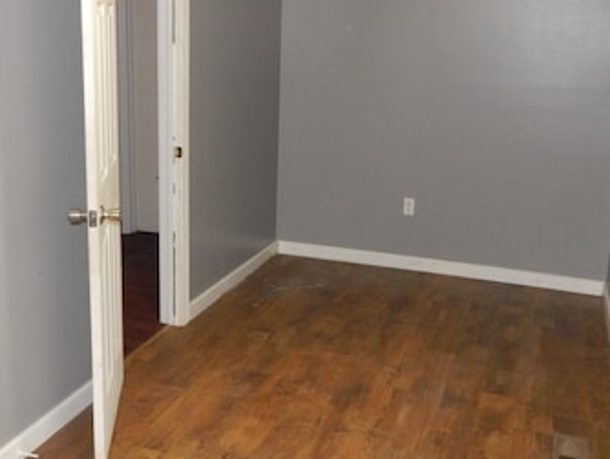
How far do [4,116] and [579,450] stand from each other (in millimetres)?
2401

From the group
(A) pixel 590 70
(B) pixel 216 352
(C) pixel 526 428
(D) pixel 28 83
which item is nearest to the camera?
(D) pixel 28 83

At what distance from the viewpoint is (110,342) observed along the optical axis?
8.95 ft

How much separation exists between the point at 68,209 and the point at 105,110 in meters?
0.48

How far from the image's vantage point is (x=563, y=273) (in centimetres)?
478

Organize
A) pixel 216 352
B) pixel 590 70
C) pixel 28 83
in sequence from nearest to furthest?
1. pixel 28 83
2. pixel 216 352
3. pixel 590 70

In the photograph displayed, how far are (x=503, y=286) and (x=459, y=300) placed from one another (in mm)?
448

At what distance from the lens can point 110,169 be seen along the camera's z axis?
2690 mm

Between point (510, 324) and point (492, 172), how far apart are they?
103cm

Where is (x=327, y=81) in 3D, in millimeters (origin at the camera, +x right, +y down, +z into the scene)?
(145, -959, 4928)

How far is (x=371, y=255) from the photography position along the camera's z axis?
5.15m

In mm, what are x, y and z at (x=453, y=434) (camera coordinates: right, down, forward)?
(582, 802, 3048)

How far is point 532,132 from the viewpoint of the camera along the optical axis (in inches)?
182

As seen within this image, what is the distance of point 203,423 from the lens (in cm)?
303

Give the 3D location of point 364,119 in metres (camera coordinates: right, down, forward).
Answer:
(0.38, -0.71, 4.93)

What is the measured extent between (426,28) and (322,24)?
66 centimetres

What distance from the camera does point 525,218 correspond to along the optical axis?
15.7 feet

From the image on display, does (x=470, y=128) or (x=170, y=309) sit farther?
(x=470, y=128)

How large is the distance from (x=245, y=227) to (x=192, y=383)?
5.07 feet

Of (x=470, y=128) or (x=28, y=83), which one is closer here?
(x=28, y=83)

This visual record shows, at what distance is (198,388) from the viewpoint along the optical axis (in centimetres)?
332

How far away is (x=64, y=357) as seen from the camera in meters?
2.92
